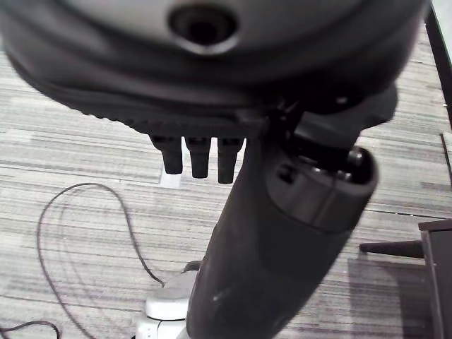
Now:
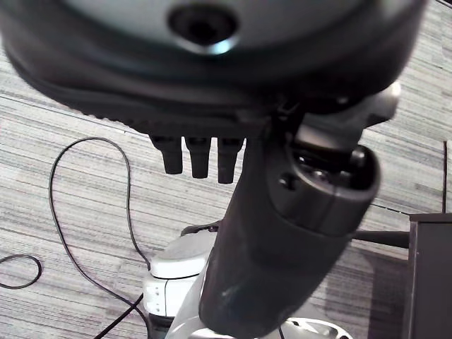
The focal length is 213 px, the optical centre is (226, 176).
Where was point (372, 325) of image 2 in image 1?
out of view
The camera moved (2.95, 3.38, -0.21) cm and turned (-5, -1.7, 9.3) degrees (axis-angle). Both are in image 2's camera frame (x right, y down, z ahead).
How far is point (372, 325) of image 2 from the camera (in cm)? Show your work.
Same point in image 1: out of view, so can't triangulate
Depth by eye ≈ 51.8 cm
